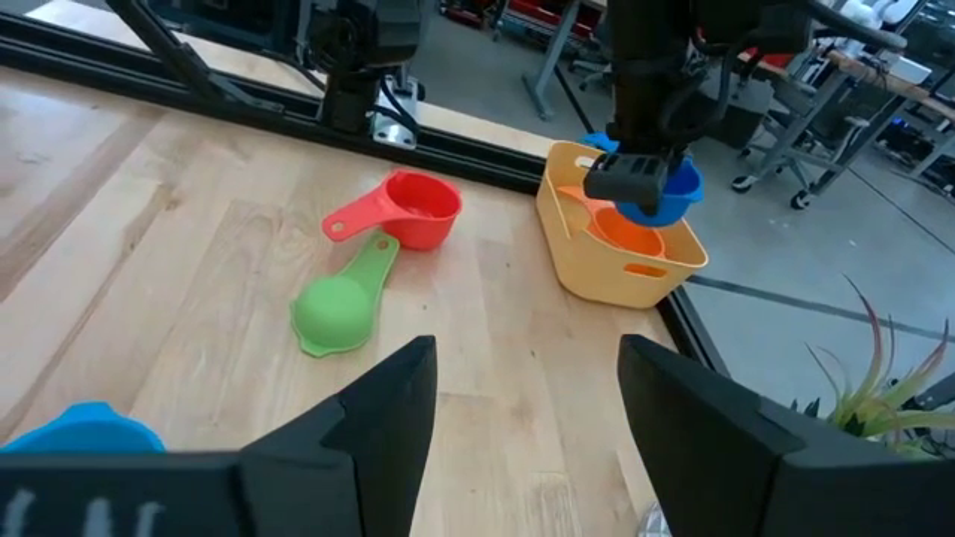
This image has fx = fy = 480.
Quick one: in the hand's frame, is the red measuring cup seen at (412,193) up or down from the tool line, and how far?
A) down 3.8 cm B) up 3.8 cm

A)

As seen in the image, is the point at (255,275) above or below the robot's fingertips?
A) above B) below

A)

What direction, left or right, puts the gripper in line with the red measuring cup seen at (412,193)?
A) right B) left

B)

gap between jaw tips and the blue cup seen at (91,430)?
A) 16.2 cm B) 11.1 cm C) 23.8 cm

C)

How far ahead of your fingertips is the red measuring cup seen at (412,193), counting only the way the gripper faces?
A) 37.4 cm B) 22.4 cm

A)

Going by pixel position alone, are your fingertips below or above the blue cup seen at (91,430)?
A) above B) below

A)

